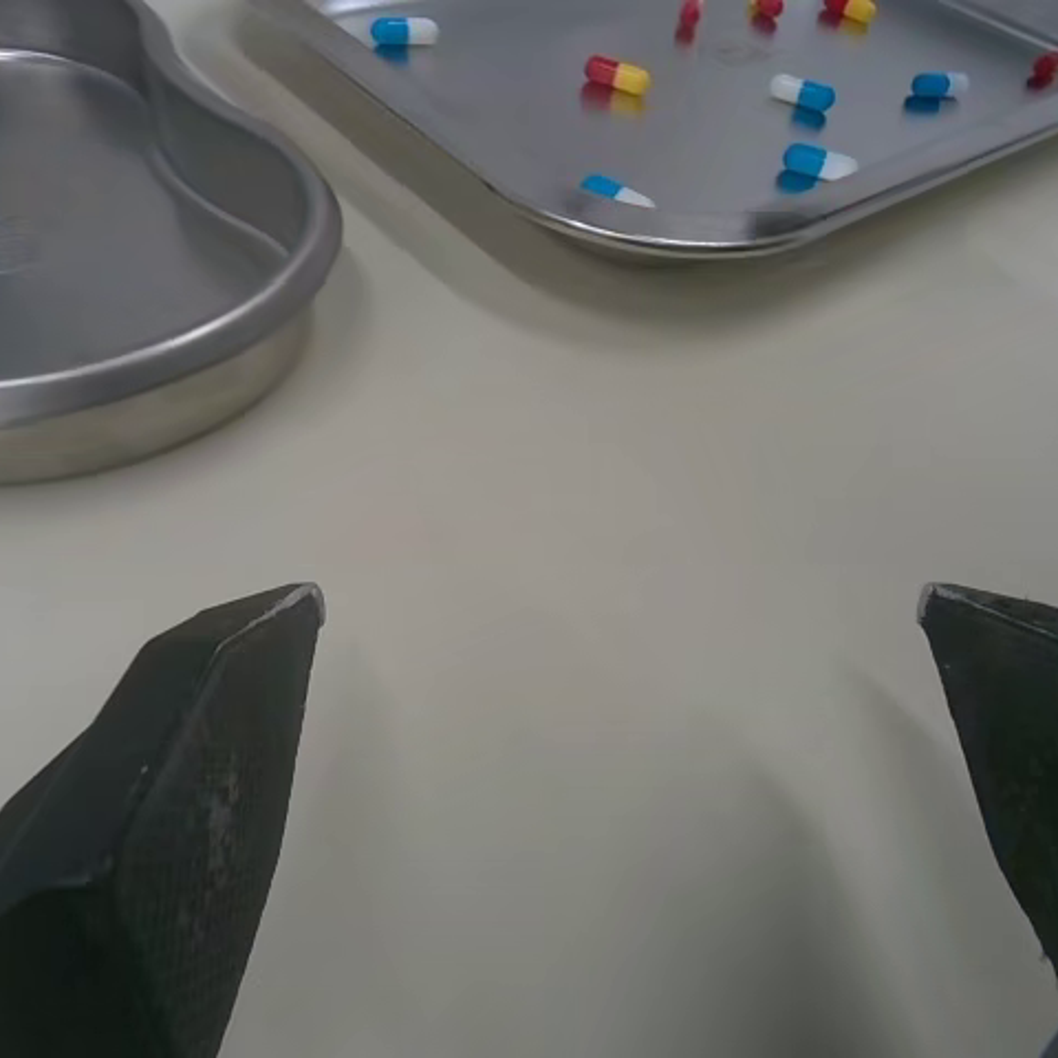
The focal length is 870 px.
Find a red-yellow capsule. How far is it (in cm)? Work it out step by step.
Location: (613, 76)
Opposite edges: (588, 64), (648, 85)
Apparent span = √((648 − 588)² + (85 − 64)²) = 64 px
Actual span ≈ 1.9 cm
Depth = focal length × actual span / apparent span = 870 × 1.9 / 64 = 25.8 cm
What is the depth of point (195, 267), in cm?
18.1
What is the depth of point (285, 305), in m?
0.145
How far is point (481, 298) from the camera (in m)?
0.188
